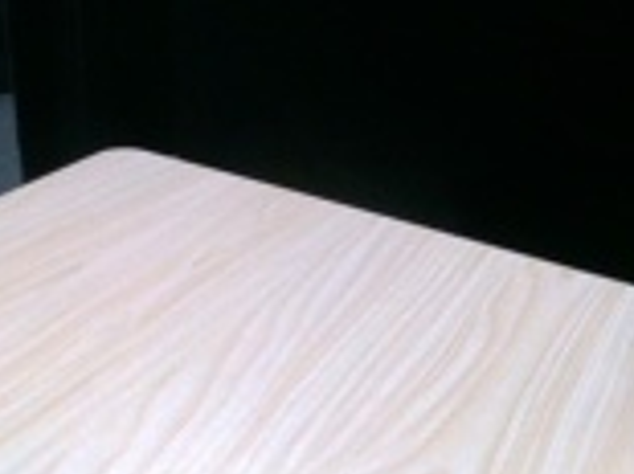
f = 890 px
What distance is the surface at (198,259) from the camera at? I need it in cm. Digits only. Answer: 54.5
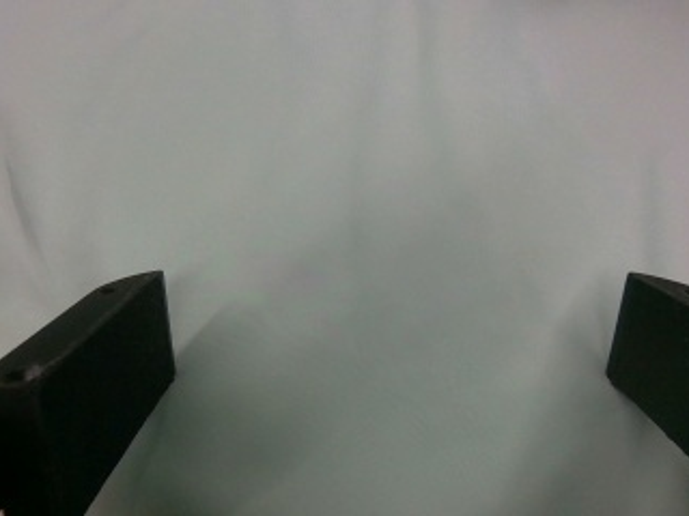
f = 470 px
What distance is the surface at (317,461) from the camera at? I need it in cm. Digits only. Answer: 8.8
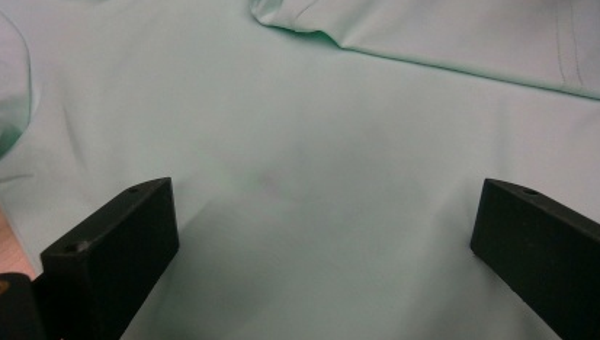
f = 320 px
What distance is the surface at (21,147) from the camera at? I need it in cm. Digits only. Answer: 11.3
